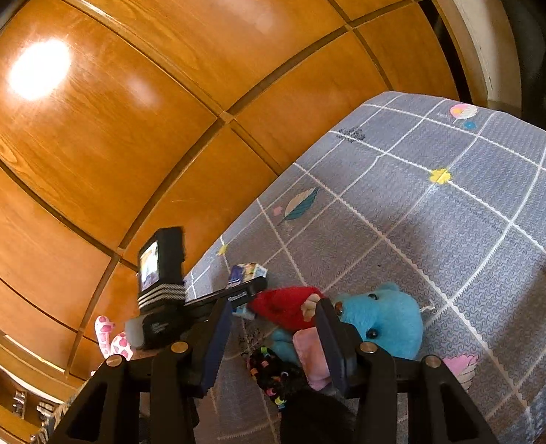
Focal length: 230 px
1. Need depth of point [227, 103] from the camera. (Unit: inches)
15.1 inches
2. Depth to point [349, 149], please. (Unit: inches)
13.9 inches
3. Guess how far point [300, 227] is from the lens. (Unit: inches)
12.7 inches
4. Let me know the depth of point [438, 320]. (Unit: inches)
5.4 inches
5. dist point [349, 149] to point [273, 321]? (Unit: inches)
11.4 inches
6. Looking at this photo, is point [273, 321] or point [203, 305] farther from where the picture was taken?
Point [273, 321]
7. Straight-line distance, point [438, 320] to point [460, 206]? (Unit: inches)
4.6 inches
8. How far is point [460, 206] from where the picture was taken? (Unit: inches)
6.9 inches
